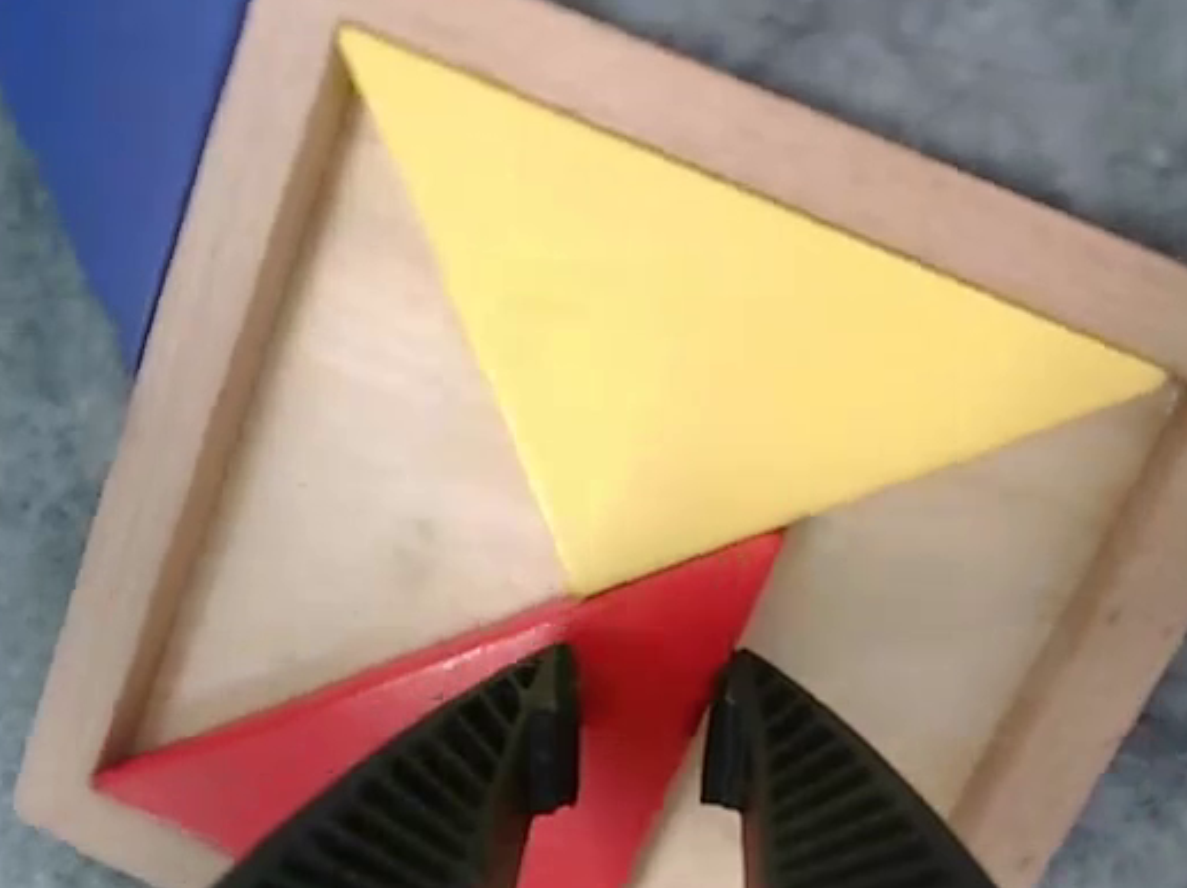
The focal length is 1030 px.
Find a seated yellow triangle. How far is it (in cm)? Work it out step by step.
Pixel: (715, 368)
Endpoints: (588, 593), (757, 195)
Apparent size = √((757 - 588)² + (593 - 195)²) = 432 px
Real size ≈ 5.2 cm
Distance = focal length · real size / apparent size = 1030 · 5.2 / 432 = 12.4 cm
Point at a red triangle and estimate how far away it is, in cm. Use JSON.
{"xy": [650, 641], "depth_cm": 13.0}
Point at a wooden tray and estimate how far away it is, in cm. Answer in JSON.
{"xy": [317, 505], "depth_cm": 13.7}
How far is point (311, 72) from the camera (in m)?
0.122
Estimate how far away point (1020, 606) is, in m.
0.127
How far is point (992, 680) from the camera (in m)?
0.129
